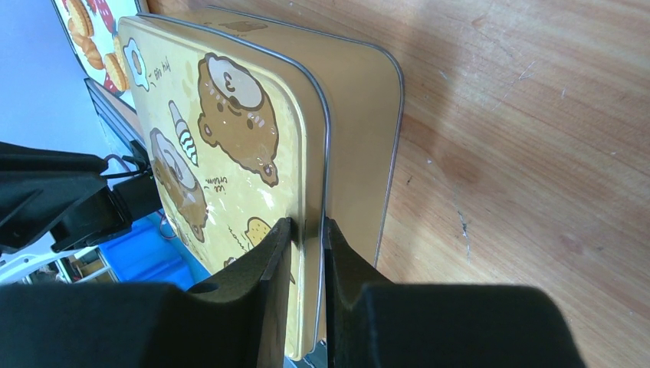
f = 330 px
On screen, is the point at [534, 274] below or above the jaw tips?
below
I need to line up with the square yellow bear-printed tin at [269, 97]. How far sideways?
1.4cm left
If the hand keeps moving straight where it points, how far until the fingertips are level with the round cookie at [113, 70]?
around 29.8cm
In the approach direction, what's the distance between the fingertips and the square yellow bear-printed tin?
around 2.2cm
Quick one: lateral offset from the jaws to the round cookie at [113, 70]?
26.2cm left
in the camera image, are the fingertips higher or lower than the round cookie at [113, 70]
lower
